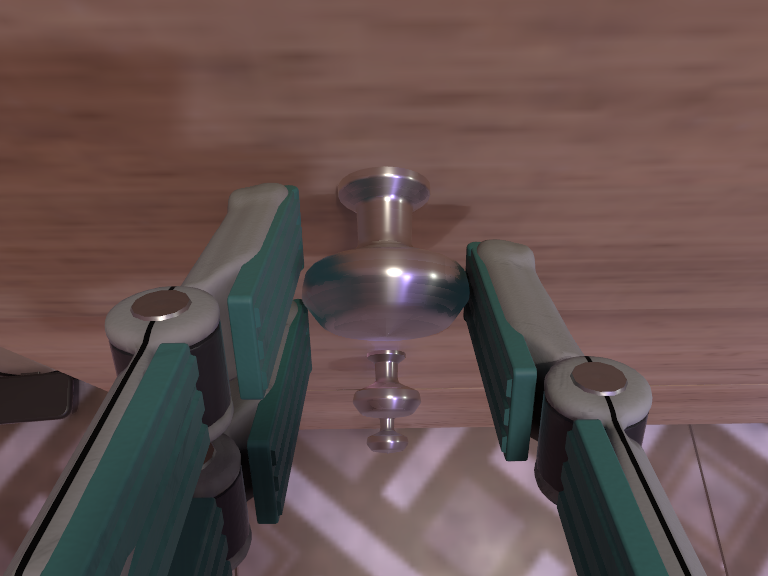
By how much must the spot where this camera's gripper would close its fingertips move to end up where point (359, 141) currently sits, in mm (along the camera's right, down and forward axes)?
(-5, -35, -2)

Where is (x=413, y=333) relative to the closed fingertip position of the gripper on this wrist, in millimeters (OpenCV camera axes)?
(6, 2, 8)

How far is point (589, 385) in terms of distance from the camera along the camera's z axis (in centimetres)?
9.6

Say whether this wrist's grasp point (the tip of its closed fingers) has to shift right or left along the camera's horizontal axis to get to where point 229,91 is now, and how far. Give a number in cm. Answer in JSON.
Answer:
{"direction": "left", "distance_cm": 2.6}

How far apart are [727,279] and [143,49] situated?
183 mm

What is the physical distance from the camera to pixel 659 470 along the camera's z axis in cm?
74.2

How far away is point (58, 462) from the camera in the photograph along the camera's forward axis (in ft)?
2.453

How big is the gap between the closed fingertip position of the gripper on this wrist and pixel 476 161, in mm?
37

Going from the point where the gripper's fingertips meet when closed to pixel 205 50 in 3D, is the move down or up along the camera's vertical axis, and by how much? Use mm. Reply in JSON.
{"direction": "up", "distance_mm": 43}

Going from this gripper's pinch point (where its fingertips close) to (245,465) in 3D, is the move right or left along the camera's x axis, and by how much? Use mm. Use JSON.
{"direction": "left", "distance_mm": 24}

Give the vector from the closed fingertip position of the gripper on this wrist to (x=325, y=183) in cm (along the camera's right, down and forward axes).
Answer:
(-1.3, -2.9, 1.4)

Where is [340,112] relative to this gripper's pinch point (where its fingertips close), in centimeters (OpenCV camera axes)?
(-0.8, -3.8, -1.2)

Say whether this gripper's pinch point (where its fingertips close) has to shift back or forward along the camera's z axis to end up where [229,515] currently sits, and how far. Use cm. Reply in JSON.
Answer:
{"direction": "back", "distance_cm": 2.8}

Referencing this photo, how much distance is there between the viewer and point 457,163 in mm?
139

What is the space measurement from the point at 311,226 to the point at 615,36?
88 mm

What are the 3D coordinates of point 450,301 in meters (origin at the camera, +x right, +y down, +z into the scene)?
(0.013, 0.003, 0.133)

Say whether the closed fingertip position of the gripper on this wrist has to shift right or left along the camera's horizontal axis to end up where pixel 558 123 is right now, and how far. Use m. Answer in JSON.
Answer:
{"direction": "right", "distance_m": 0.031}

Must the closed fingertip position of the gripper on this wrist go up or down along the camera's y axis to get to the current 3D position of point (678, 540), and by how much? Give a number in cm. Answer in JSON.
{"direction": "down", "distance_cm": 2.1}

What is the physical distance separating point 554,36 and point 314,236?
8.8 centimetres

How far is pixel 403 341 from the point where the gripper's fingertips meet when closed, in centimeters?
19.8
